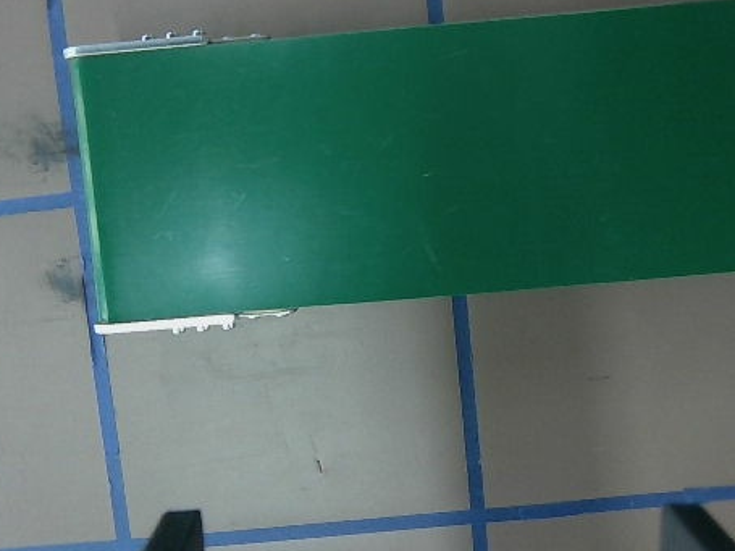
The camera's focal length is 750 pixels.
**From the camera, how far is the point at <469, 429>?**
501 mm, roughly.

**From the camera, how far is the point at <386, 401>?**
501 mm, roughly.

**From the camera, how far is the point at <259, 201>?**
419 mm, roughly.

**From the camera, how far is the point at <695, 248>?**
417 mm, roughly.

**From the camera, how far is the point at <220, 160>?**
417 mm, roughly.

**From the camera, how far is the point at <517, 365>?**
495 mm, roughly.

